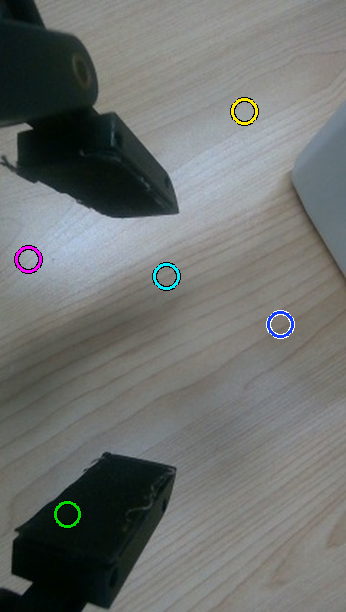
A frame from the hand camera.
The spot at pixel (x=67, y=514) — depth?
approx. 0.076 m
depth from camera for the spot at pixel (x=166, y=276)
approx. 0.158 m
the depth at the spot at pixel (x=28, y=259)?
approx. 0.153 m
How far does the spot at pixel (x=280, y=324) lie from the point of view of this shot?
approx. 0.162 m
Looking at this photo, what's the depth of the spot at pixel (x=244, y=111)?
approx. 0.165 m
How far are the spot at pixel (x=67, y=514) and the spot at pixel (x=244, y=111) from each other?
approx. 0.189 m
